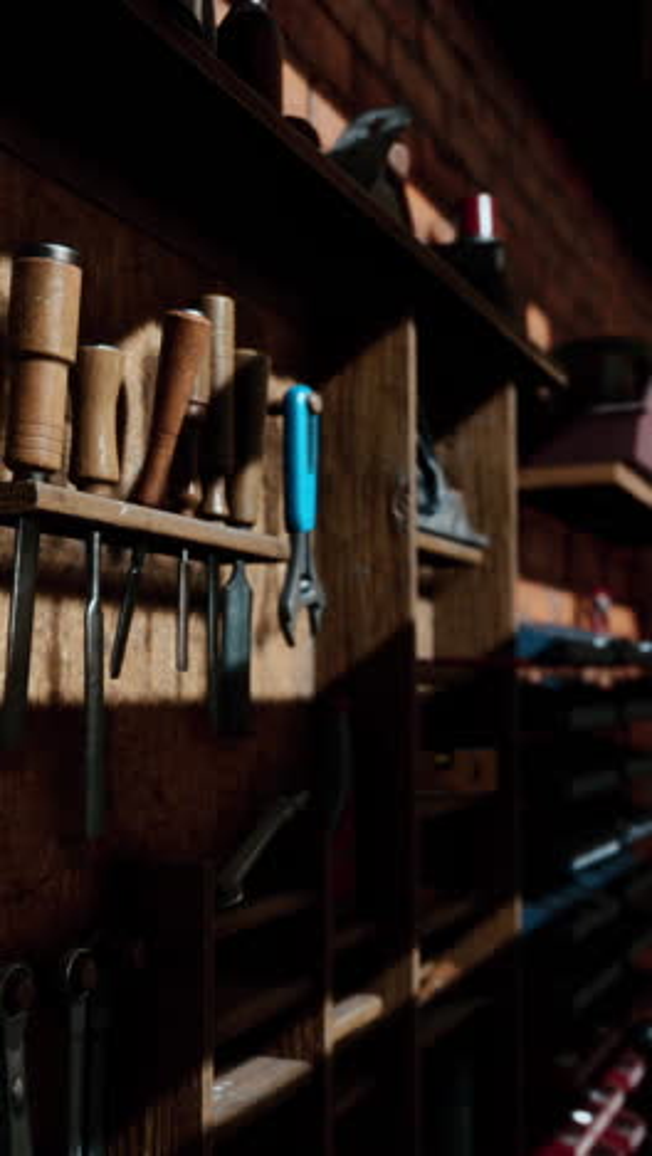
the wooden chisel handle seen at (218, 406) depth: 1.179 m
the chisel seen at (95, 480) depth: 1.075 m
the spot at pixel (179, 114) depth: 1.136 m
the spot at pixel (112, 243) depth: 1.209 m
the spot at pixel (137, 791) depth: 1.211 m
